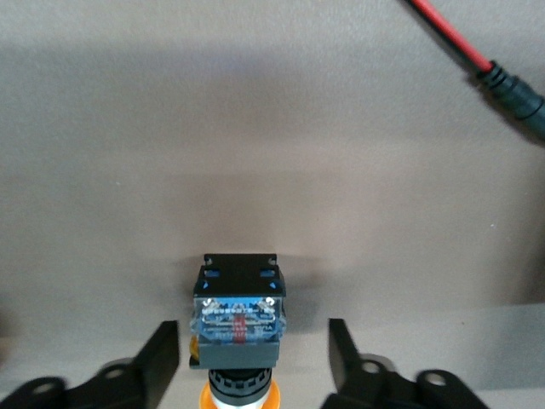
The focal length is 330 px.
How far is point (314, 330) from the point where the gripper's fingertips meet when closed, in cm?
3.1

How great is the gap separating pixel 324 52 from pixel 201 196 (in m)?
0.07

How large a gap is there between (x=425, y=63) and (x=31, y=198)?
156 mm

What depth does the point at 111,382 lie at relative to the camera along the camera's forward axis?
0.345ft

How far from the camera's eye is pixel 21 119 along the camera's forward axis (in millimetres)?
114

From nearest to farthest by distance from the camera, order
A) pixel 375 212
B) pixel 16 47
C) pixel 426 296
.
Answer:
pixel 16 47 → pixel 375 212 → pixel 426 296

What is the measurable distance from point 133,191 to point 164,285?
1.87 inches

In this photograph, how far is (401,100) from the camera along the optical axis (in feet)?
0.40

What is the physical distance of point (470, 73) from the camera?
0.12 m

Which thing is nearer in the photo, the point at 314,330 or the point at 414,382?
the point at 414,382

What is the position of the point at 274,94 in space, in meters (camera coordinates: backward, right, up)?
(-0.116, 0.000, 0.040)

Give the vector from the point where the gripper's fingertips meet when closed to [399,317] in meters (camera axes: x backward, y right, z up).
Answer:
(-0.006, 0.075, 0.006)

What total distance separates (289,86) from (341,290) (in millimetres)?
98

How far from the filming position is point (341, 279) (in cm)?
15.6

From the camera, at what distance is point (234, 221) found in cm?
13.9

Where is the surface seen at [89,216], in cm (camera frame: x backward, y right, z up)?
(-13.3, -7.5, -0.3)

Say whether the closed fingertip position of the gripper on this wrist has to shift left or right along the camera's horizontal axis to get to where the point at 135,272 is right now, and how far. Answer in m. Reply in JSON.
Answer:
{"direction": "left", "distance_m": 0.052}

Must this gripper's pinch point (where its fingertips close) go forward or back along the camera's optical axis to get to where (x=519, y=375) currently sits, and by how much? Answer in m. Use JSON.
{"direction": "forward", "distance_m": 0.036}

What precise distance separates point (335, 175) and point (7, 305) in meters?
0.16

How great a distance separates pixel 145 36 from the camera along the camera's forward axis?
106mm

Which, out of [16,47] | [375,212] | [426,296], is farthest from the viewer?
[426,296]

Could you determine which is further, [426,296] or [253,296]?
[426,296]

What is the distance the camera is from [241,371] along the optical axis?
0.14 metres

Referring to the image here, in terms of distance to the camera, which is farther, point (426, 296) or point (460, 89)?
point (426, 296)

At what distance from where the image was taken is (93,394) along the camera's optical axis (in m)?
0.10

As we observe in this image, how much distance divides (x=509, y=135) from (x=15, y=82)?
18.1cm

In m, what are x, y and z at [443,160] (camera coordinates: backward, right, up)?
(-0.132, 0.068, 0.019)
